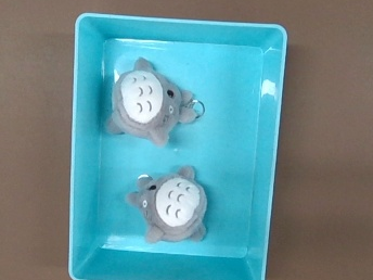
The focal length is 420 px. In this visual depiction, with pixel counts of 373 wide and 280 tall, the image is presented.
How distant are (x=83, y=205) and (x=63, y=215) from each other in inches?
3.25

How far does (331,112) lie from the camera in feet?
1.921

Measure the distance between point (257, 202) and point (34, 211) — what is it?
0.320 m

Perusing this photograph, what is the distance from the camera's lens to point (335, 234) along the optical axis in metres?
0.597

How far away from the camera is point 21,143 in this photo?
60.0 centimetres

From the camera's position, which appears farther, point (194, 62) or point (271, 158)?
point (194, 62)

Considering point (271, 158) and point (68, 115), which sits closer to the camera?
point (271, 158)

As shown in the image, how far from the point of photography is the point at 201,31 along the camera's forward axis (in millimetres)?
522

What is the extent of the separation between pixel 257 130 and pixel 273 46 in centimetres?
12.0

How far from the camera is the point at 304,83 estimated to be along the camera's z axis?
1.916ft

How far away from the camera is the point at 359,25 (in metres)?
0.576

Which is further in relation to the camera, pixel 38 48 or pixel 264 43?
pixel 38 48

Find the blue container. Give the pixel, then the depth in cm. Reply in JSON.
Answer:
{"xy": [270, 146], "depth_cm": 50.9}

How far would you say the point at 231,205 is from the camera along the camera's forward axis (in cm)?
59.9

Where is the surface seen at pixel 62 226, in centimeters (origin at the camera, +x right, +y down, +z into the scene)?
(-18.1, 12.6, 60.7)

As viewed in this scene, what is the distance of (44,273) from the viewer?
2.009 feet

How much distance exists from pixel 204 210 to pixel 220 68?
0.638 ft

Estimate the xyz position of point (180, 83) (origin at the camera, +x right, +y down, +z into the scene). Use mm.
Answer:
(-8, -78, 590)
